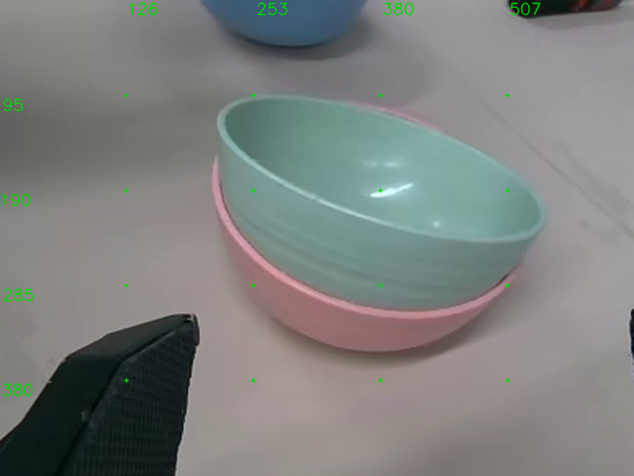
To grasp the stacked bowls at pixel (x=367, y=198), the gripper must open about 11.6 centimetres.
